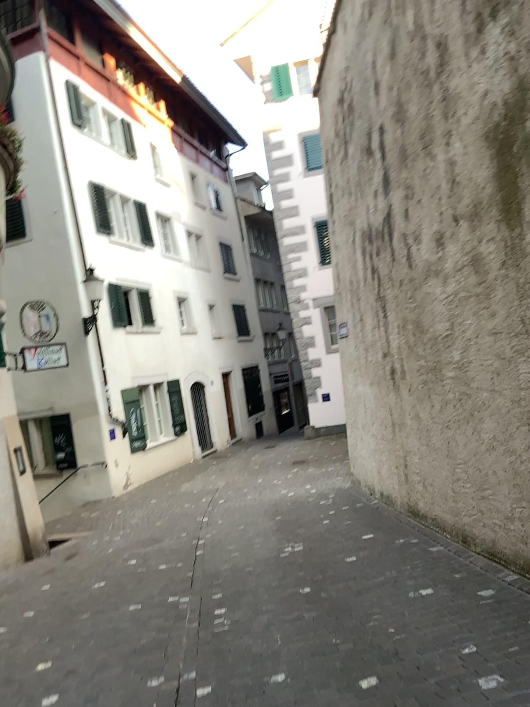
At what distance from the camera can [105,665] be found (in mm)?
3594

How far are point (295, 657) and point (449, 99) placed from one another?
3866mm

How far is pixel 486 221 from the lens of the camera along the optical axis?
3875mm

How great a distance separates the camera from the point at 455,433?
464cm

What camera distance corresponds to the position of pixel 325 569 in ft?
15.9

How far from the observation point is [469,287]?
418cm

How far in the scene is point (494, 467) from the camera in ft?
14.1

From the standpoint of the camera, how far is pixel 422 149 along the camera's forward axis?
495 cm

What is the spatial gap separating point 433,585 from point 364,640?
0.90m

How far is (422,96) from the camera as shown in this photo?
15.9ft

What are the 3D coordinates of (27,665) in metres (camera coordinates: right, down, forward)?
(-1.49, 2.02, 3.72)

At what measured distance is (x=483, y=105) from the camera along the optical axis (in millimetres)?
3758

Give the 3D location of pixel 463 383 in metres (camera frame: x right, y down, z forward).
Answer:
(1.50, 0.29, 4.43)

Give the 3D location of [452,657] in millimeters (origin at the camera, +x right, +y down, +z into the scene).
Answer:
(929, 1530, 2891)
